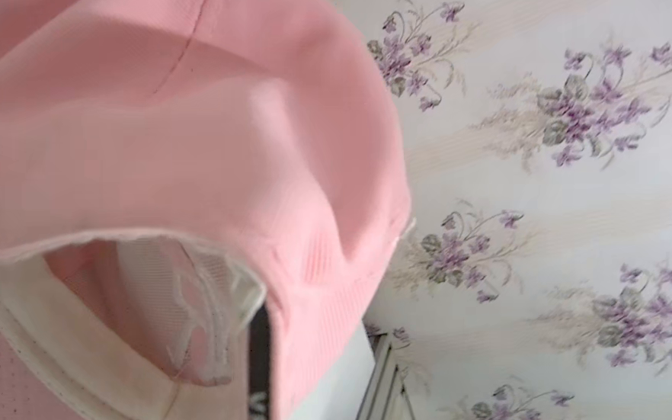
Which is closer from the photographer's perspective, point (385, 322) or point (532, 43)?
point (532, 43)

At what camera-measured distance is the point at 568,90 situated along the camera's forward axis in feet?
1.95

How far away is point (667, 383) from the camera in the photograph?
0.65 meters

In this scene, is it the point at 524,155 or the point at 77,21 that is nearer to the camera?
the point at 77,21

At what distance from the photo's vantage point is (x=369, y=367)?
2.016 feet

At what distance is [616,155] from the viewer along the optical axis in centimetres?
60.2

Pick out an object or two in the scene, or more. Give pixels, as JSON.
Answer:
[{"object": "pink cap", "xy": [155, 62]}]

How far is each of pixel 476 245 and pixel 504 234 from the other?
0.03 meters

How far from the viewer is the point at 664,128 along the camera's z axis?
23.01 inches

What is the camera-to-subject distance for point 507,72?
1.972 feet

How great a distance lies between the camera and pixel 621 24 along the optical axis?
568 mm

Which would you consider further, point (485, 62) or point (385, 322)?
point (385, 322)

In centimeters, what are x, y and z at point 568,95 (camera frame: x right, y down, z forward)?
(24.4, -11.7, 59.5)

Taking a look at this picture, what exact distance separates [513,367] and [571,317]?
0.302 ft

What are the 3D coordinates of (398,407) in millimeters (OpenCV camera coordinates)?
(74, 237, 686)

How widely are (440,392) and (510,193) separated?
0.27 m

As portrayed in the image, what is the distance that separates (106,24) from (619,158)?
59.1 centimetres

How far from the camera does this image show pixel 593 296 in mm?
644
